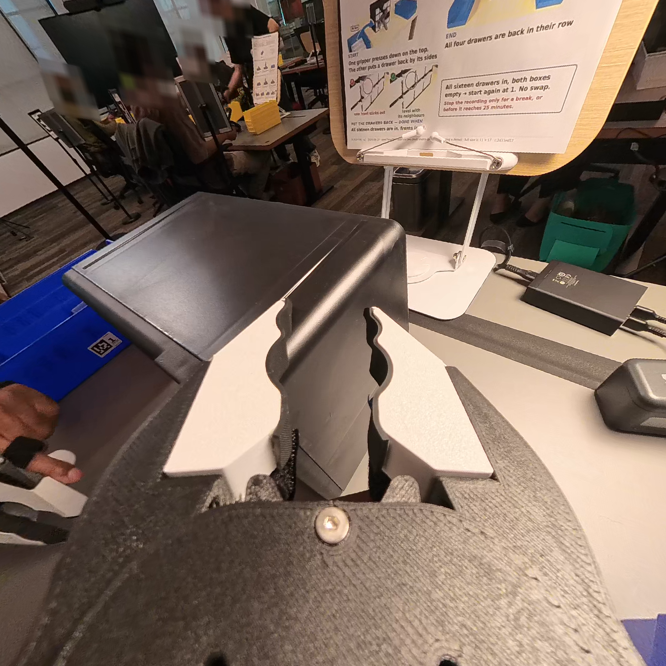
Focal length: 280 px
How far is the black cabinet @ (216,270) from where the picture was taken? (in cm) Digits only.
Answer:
19.7
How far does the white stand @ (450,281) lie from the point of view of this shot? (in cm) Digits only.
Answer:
43.2
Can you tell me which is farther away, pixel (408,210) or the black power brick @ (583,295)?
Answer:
pixel (408,210)
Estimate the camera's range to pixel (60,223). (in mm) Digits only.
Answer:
4201
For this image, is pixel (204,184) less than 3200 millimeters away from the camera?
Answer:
Yes.
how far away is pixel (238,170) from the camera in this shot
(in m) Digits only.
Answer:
2.199
